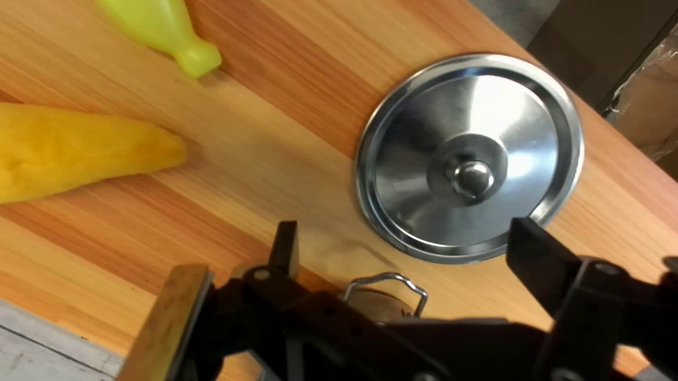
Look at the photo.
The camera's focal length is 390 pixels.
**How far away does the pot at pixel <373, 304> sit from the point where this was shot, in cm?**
approximately 19.8 centimeters

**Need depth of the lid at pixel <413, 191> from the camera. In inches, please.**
approximately 7.2 inches

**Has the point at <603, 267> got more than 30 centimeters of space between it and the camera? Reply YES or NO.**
NO

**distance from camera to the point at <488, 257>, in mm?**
approximately 194 millimeters

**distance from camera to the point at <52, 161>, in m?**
approximately 0.147 meters

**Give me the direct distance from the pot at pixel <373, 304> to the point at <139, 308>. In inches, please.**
approximately 5.0 inches

